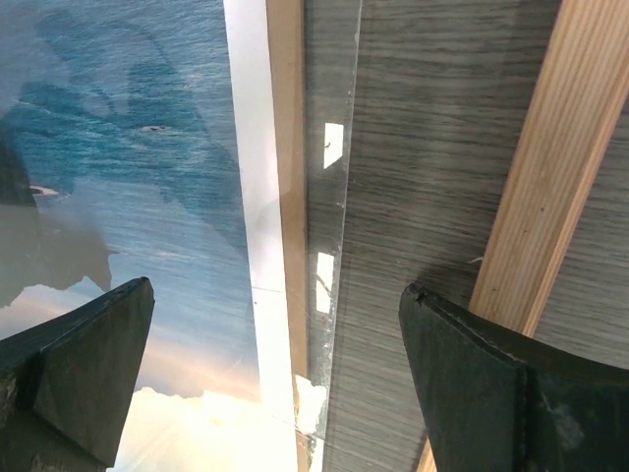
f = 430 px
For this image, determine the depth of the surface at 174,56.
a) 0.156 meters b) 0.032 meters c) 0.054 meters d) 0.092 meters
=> a
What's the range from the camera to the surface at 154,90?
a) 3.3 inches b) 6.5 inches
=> b
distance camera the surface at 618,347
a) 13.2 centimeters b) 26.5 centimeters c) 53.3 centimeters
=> a
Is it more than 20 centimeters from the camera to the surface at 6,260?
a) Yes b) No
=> a
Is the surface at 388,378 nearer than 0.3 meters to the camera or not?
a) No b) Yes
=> b
